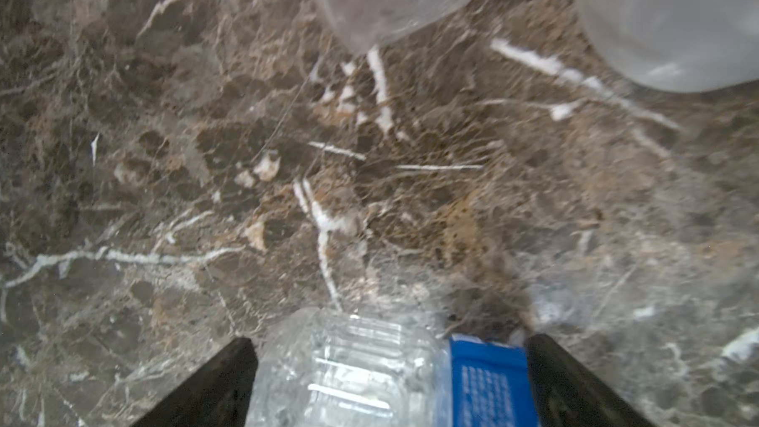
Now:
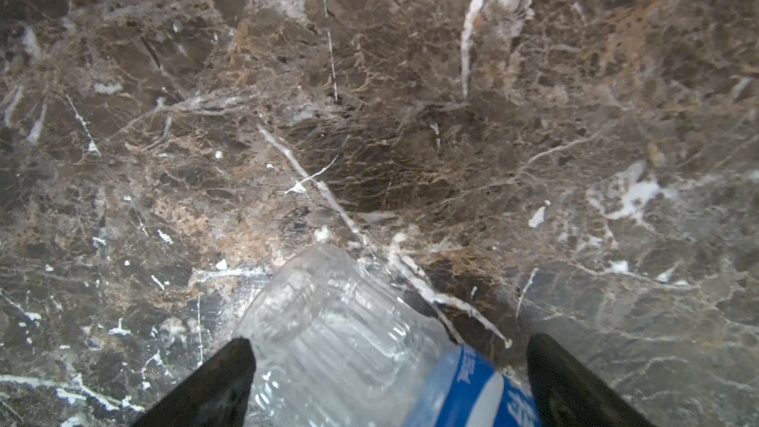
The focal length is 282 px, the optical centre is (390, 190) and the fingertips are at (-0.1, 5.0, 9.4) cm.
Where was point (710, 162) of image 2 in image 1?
[587, 314]
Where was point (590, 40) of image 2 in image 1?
[428, 240]
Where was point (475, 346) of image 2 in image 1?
out of view
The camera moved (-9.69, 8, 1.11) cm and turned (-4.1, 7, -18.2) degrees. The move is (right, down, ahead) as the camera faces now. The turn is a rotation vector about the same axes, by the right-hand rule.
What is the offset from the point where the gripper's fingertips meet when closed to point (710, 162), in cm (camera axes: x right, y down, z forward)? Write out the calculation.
Same point in image 1: (587, 314)
Lens distortion: small
With the camera's turn undone = (587, 314) rotated by (4.1, -7, 18.2) degrees = (495, 328)
Disparity in x = 495 - 710 = -215 px
Pixels from centre = 495 - 390 = 105 px
Depth = (focal length * move right - pixels from centre * move ahead) / disparity = (282 * (-9.69) - 105 * 1.11) / (-215) = (-2732.58 - 116.55) / (-215) = -2849.13 / (-215) = 13.3 cm
Right of the camera = (x - centre x) * depth / focal length = (710 - 390) * 13.3 / 282 = 15.1 cm
Down from the camera = (y - centre y) * depth / focal length = (162 - 190) * 13.3 / 282 = -1.3 cm
Offset = (right, down, depth) - fingertips = (15.1, -1.3, 13.3) - (-0.1, 5.0, 9.4) = (15.2, -6.3, 3.9) cm
Would the fingertips close on that exact spot? no
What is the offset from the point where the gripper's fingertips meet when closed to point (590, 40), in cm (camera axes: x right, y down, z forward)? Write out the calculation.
Same point in image 1: (428, 240)
Lens distortion: small
With the camera's turn undone = (428, 240) rotated by (4.1, -7, 18.2) degrees = (380, 223)
Disparity in x = 380 - 590 = -210 px
Pixels from centre = 380 - 390 = -10 px
Depth = (focal length * move right - pixels from centre * move ahead) / disparity = (282 * (-9.69) - (-10) * 1.11) / (-210) = (-2732.58 - (-11.1)) / (-210) = -2721.48 / (-210) = 13.0 cm
Right of the camera ≈ 9.2 cm
Down from the camera ≈ -6.5 cm
Offset = (right, down, depth) - fingertips = (9.2, -6.5, 13.0) - (-0.1, 5.0, 9.4) = (9.3, -11.5, 3.6) cm
Would the fingertips close on that exact spot? no
